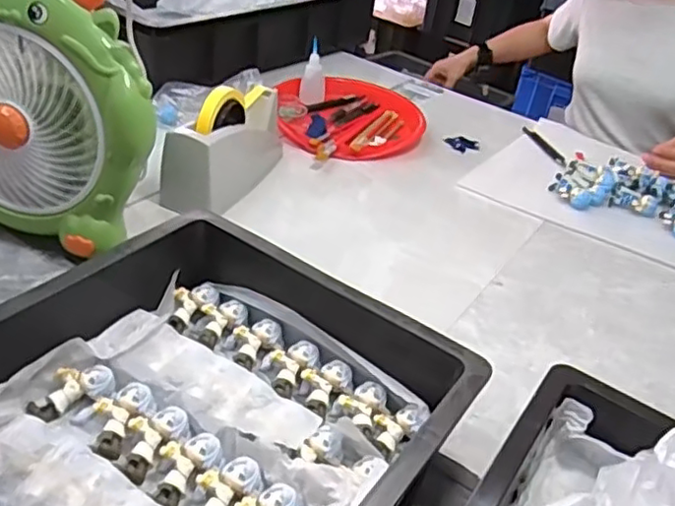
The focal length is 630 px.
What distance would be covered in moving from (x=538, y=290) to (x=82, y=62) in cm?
51.7

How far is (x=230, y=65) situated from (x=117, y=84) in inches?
20.75

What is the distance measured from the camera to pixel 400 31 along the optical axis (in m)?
2.470

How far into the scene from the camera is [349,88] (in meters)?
1.050

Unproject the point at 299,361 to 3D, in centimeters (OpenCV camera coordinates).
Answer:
(-3.2, 9.1, 53.3)

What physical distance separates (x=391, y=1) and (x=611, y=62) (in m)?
1.593

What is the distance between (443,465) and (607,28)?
3.267 ft

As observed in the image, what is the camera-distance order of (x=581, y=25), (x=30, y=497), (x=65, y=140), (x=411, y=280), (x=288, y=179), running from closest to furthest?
(x=30, y=497) < (x=65, y=140) < (x=411, y=280) < (x=288, y=179) < (x=581, y=25)

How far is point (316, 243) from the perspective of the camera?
28.53 inches

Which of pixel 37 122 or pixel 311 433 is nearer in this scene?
pixel 311 433

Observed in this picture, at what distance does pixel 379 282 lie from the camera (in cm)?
68.7

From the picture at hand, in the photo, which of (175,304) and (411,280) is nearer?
(175,304)

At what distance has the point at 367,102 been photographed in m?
1.045

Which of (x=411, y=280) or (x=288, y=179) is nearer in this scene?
(x=411, y=280)

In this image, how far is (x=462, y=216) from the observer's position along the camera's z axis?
82.1 cm

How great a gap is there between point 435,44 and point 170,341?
2184 millimetres

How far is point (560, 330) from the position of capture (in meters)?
0.663

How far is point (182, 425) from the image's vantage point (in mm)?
465

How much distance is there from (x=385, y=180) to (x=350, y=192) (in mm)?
66

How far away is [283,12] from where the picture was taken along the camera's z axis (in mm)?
1105

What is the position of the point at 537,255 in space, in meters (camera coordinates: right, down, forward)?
(0.242, 0.003, 0.765)

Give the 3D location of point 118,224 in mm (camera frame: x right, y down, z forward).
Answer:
(-222, -28, 642)

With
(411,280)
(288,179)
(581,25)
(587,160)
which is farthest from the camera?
(581,25)
